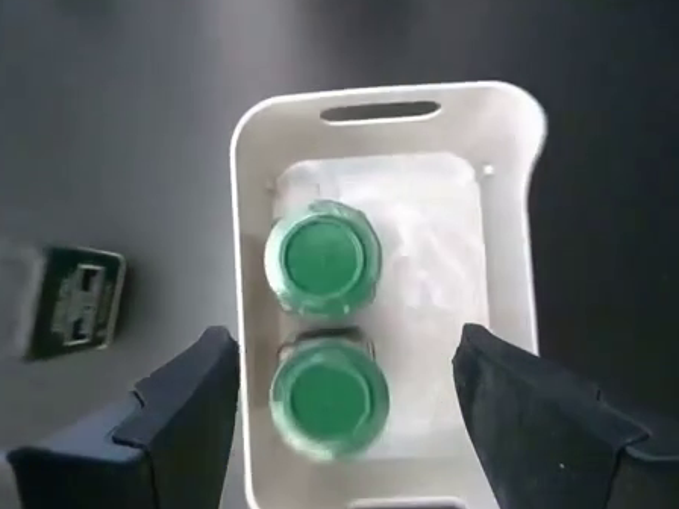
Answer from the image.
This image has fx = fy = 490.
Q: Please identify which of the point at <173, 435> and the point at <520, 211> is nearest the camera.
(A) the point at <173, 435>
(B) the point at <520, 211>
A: (A)
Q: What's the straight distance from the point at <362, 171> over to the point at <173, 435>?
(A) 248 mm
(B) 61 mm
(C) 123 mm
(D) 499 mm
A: (A)
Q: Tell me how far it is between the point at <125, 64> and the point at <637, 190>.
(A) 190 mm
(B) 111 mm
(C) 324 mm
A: (C)
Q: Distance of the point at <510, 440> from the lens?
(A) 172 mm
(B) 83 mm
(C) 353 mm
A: (B)
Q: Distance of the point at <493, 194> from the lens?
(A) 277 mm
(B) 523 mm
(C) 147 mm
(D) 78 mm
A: (A)
